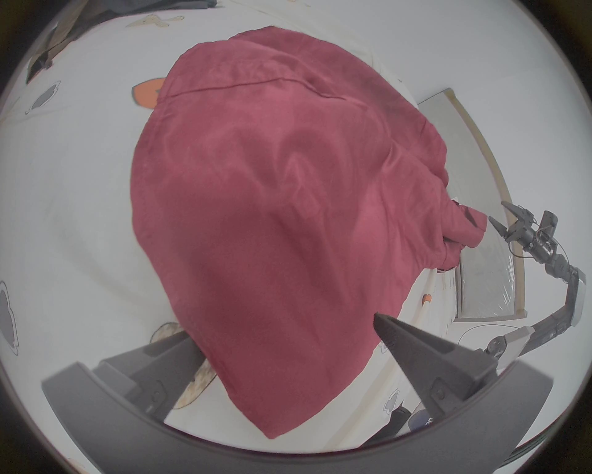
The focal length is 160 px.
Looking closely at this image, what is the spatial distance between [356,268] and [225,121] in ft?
0.484

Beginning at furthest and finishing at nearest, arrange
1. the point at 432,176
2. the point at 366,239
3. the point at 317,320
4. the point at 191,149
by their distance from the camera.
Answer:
the point at 432,176 > the point at 366,239 > the point at 317,320 > the point at 191,149

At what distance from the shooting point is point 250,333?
77 millimetres

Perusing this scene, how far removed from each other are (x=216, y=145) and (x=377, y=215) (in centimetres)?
15.5

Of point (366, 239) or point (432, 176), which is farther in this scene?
point (432, 176)

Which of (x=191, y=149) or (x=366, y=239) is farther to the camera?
(x=366, y=239)

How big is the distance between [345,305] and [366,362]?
0.231ft

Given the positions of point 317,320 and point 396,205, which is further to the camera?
point 396,205

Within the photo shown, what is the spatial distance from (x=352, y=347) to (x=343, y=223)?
3.95 inches

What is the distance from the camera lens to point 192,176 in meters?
0.076

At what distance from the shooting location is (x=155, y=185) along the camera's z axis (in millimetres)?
65

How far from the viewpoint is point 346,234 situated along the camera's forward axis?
0.406 ft

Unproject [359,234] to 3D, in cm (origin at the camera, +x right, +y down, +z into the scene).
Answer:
(5.6, -0.3, 13.5)

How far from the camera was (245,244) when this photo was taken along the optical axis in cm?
8.4

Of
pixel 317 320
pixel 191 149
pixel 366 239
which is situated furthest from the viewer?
pixel 366 239

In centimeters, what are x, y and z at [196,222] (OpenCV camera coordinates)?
(-5.1, -0.8, 7.4)

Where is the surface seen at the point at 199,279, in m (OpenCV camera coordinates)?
(-0.048, 0.021, 0.072)

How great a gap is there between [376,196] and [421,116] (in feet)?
0.654

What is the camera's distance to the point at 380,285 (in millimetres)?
143

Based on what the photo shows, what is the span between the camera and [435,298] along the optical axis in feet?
0.977

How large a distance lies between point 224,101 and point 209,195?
0.083 m

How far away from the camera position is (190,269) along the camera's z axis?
2.76 inches

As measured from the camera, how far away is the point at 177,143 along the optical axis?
7.3 centimetres
